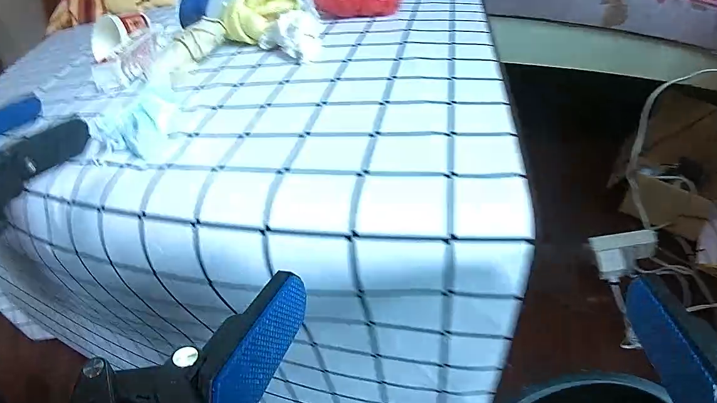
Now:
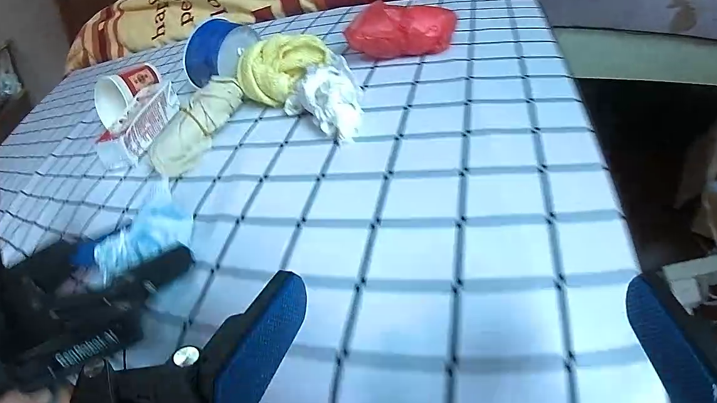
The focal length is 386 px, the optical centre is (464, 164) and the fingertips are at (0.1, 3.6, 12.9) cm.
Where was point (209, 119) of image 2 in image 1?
[198, 47]
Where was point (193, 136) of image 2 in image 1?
[183, 58]
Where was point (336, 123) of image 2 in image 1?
[300, 49]
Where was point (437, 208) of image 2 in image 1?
[356, 126]
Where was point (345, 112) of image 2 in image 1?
[308, 42]
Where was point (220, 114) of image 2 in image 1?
[207, 45]
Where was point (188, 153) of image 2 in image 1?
[177, 72]
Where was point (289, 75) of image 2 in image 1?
[266, 19]
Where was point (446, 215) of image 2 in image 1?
[363, 130]
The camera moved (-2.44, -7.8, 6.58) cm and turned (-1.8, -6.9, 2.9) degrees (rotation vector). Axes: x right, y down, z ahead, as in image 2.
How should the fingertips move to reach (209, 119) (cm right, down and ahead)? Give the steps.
In image 1: (198, 47)
Lens distortion: too large to triangulate
Depth: about 26.7 cm
Right of the camera: about -21.1 cm
Down from the camera: about -3.8 cm
From the fingertips = (right, down, depth) - fingertips = (-21.1, -3.8, 26.7) - (0.1, 3.6, 12.9) = (-21.2, -7.4, 13.8) cm
Between the fingers? no
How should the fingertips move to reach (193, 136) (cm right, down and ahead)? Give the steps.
In image 1: (183, 58)
Lens distortion: too large to triangulate
Depth: about 25.7 cm
Right of the camera: about -22.1 cm
Down from the camera: about -2.3 cm
From the fingertips = (right, down, depth) - fingertips = (-22.1, -2.3, 25.7) - (0.1, 3.6, 12.9) = (-22.2, -5.9, 12.8) cm
Between the fingers? no
